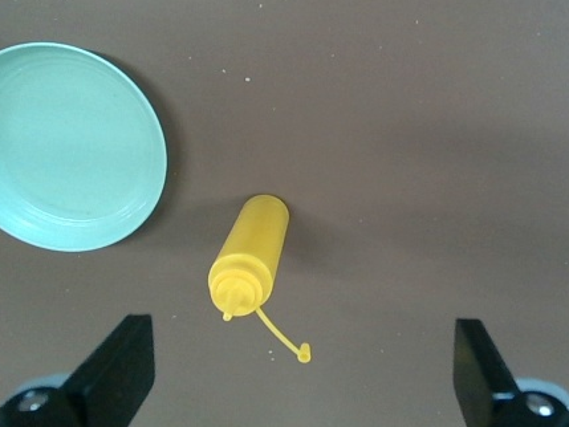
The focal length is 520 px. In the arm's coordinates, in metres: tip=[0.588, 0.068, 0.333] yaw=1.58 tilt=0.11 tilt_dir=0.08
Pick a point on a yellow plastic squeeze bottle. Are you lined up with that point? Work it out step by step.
Yellow plastic squeeze bottle: pixel (240, 279)
Where the gripper would land: (325, 127)
Gap right in the image ≈ -0.059 m
Gap up in the image ≈ -0.080 m
Image right, in the arm's axes = (cos(yaw), sin(yaw)) = (cos(1.58), sin(1.58)) = (-0.009, 1.000)
Image up, in the arm's axes = (-sin(yaw), cos(yaw)) = (-1.000, -0.009)
Move = gap right × image right + gap up × image up = -0.059 × (-0.009, 1.000) + (-0.080) × (-1.000, -0.009) = (0.081, -0.058) m
New position = tip + move = (0.588, 0.068) + (0.081, -0.058) = (0.669, 0.010) m
Distance to move = √(0.081² + (-0.058)²) = 0.100 m
Lined up (within 0.02 m)? 0.100 ≥ 0.02, so no
